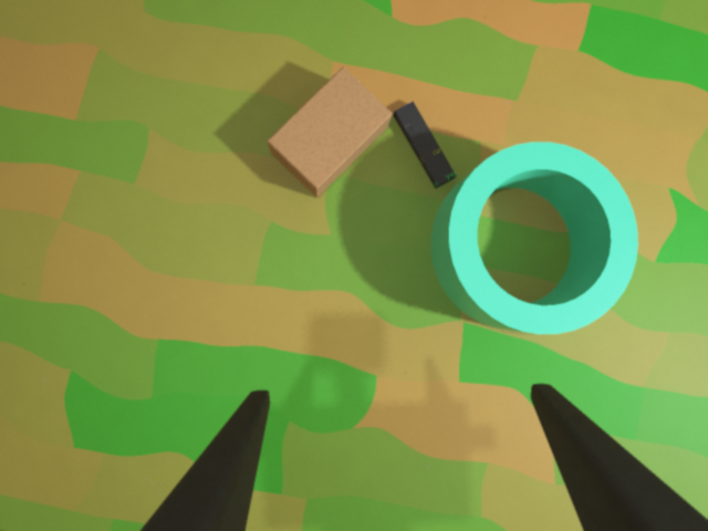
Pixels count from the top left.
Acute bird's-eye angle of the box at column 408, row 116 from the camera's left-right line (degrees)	60 deg
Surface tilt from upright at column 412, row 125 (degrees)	89 deg
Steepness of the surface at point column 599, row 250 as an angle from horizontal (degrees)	90 deg
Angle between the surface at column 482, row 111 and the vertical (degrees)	90 deg
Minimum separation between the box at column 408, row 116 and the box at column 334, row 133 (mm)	7 mm
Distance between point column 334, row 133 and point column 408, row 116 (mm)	54 mm
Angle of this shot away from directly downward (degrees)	6 deg
